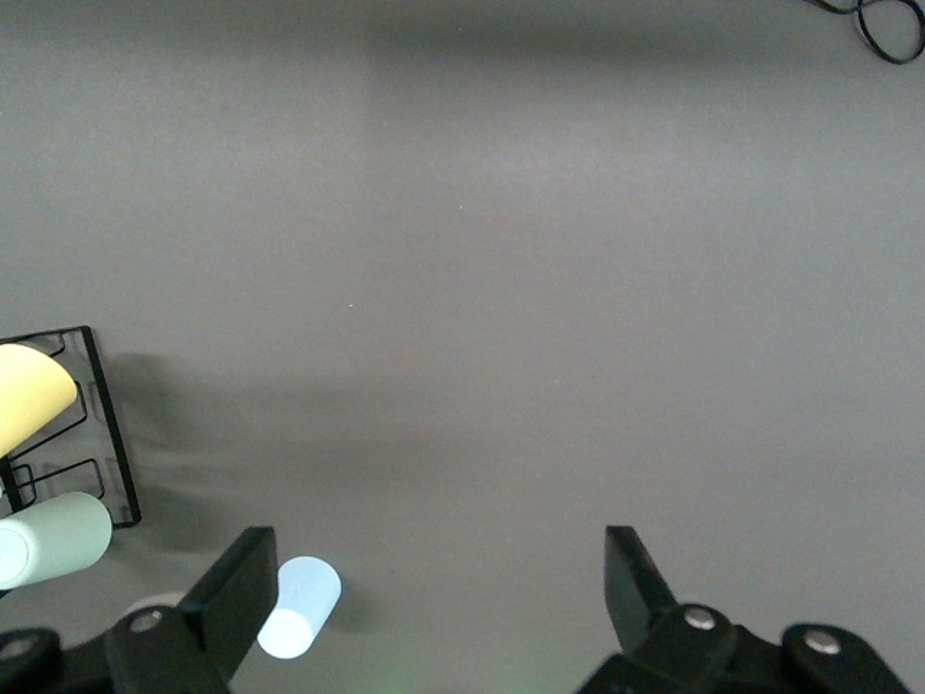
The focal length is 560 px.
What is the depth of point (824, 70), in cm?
52.1
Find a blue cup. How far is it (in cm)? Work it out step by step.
Position in the image: (295, 607)
Opposite edges: (284, 660), (317, 559)
Span in pixels = sqrt((317 - 284)^2 + (660 - 559)^2) = 106 px
Actual span: about 10.6 cm
Distance from the camera = focal length * actual span / span in pixels = 560 * 10.6 / 106 = 56.0 cm
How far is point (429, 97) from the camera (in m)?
0.53
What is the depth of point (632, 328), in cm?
57.5
